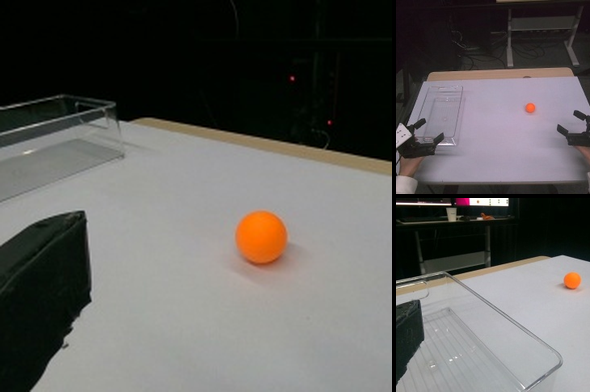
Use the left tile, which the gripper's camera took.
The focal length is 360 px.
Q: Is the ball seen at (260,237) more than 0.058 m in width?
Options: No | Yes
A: No
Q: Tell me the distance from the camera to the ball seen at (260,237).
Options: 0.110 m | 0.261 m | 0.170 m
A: 0.261 m
